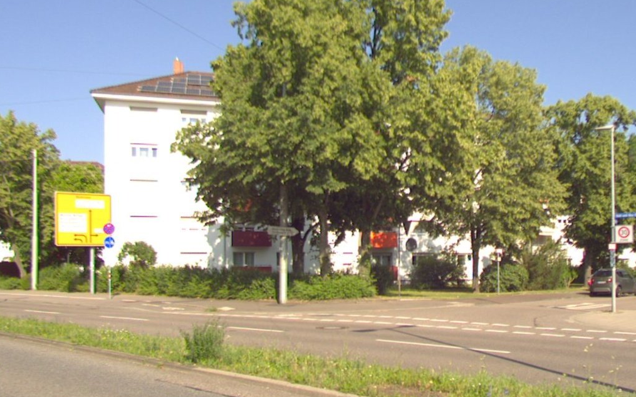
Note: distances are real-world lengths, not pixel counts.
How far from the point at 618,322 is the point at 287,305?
13278 millimetres

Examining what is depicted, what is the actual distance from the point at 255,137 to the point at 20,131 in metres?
32.5

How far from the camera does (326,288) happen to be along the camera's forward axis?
86.7 feet

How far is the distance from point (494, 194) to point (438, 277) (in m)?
12.0

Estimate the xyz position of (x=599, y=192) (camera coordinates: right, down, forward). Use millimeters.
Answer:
(19724, -464, 42120)

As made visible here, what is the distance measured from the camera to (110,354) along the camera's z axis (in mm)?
10286

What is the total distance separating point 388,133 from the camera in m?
26.2

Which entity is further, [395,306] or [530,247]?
[530,247]

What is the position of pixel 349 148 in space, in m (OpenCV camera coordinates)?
(1.28, -1.90, 24.70)

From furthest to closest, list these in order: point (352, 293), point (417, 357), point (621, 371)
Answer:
point (352, 293) > point (417, 357) > point (621, 371)

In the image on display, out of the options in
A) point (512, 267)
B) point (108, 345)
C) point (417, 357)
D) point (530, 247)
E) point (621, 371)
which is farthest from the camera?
point (530, 247)

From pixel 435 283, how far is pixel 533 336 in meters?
31.8

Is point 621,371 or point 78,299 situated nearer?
point 621,371

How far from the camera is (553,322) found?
1724cm

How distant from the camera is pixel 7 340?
1335 cm

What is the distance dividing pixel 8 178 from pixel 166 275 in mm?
22233

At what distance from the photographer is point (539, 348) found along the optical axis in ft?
36.6

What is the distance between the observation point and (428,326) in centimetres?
1584

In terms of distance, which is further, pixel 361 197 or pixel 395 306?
pixel 361 197

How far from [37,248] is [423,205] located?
105ft

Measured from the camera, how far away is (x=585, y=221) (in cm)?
4088

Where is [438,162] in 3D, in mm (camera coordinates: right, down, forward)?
(4664, -1359, 23914)

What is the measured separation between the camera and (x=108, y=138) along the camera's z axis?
4861 centimetres
